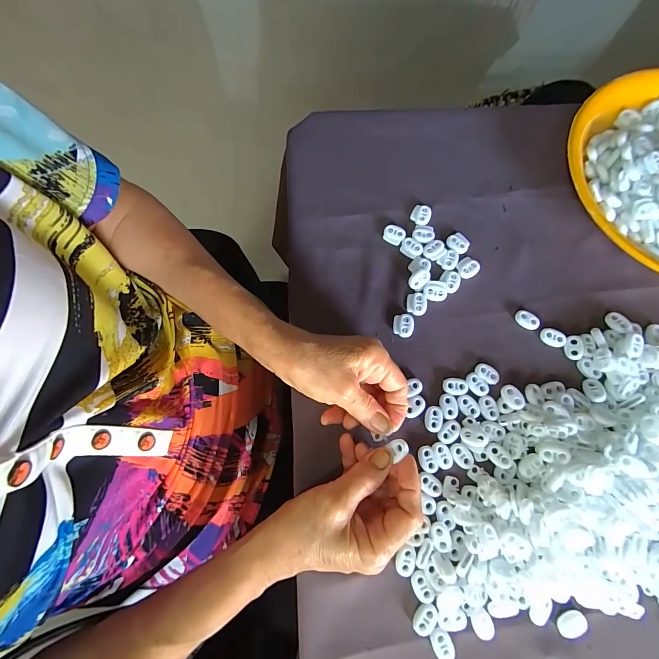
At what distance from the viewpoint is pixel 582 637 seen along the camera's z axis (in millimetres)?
262

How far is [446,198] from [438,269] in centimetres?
8.5

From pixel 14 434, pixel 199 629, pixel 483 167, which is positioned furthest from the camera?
pixel 483 167

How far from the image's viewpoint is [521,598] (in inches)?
10.52

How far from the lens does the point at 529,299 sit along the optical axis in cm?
33.5

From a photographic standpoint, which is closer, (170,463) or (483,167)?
(170,463)

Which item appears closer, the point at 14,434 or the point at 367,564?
the point at 14,434

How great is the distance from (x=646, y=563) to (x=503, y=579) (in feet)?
0.370

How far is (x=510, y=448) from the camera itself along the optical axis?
294mm

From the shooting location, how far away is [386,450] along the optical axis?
25.8 cm

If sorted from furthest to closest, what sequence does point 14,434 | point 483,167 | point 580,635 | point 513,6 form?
point 513,6, point 483,167, point 580,635, point 14,434

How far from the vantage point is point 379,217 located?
1.165 ft

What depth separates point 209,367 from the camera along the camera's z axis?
0.283 metres

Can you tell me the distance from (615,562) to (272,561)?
0.267 meters

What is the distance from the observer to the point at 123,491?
0.218m

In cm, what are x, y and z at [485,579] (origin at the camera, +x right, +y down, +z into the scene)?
(12.1, 19.4, 26.4)

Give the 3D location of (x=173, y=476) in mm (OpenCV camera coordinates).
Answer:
(-112, 105, 245)

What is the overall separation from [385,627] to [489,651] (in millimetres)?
81

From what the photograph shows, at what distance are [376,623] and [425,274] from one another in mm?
297

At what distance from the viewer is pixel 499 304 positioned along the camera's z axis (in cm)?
33.4

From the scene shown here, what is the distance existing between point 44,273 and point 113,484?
0.432 ft

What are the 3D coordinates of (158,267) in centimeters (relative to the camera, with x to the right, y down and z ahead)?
(-14.0, -5.1, 27.8)

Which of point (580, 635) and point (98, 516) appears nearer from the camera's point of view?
point (98, 516)
